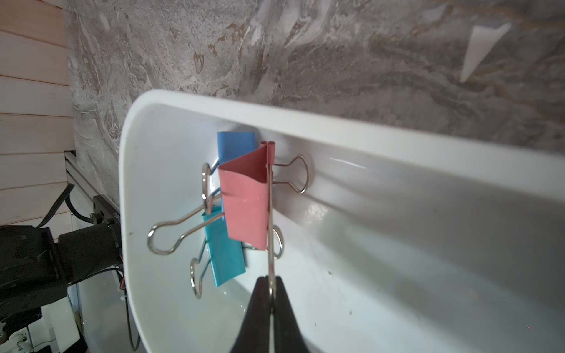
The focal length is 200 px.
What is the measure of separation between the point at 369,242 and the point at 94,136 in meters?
0.424

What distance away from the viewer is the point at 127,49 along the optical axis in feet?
0.752

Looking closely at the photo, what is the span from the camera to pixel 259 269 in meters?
0.153

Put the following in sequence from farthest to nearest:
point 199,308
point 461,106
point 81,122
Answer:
point 81,122 → point 199,308 → point 461,106

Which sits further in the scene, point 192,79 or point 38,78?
point 38,78

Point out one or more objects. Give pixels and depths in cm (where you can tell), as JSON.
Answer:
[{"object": "pink metal binder clip", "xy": [244, 198]}, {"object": "blue clip", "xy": [235, 144]}, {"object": "shallow white plastic storage box", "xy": [336, 125]}, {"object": "teal clip", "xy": [227, 259], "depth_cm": 15.1}]

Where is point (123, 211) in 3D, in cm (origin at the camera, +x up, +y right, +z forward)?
(-2.2, -9.5, 12.7)

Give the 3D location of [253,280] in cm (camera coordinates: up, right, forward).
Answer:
(-7.9, -1.4, 15.8)

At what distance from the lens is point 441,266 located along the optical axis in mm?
90

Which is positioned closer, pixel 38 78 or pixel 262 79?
pixel 262 79

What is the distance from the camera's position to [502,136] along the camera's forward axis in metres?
0.075

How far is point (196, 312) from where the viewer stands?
15.4cm

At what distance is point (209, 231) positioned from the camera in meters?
0.144

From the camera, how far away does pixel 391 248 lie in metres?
0.100

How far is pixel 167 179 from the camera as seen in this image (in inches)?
5.47

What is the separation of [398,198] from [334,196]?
0.031 meters

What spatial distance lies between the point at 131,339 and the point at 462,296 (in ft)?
1.552

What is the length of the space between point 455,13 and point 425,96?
2.9cm
